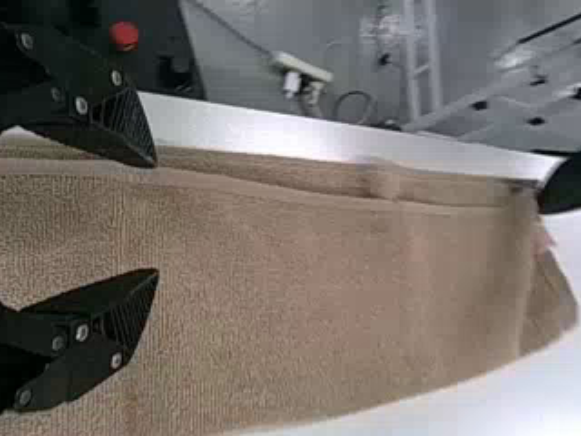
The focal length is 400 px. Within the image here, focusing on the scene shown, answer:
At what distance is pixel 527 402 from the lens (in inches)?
14.49

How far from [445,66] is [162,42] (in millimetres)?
1361

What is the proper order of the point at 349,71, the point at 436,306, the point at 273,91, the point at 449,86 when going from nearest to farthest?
the point at 436,306 → the point at 273,91 → the point at 349,71 → the point at 449,86

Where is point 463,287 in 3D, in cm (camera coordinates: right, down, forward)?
(15.2, 6.1, 34.3)

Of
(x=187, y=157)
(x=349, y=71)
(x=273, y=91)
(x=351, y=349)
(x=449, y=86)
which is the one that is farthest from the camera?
(x=449, y=86)

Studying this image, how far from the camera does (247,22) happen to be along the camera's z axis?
121.8cm

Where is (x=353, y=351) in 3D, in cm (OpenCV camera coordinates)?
(4.5, 9.6, 28.3)

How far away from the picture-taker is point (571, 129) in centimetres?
199.3

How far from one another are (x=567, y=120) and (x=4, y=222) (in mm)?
2437

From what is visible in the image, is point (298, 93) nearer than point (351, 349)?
No

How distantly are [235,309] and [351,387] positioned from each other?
0.10 m

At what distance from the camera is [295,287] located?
0.27 meters

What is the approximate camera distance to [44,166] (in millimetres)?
215

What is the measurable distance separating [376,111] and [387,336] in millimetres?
1229

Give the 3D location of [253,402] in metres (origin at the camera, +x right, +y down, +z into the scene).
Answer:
(-0.023, 0.114, 0.244)

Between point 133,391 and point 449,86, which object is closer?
point 133,391

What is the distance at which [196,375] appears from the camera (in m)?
0.23

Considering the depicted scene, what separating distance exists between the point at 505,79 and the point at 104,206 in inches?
41.63

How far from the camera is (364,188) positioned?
0.31 m

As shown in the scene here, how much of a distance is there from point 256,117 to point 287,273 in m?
0.11

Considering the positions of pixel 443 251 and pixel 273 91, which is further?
pixel 273 91

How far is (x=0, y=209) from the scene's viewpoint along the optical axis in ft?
0.66

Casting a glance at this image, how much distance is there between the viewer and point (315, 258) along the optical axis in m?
0.28
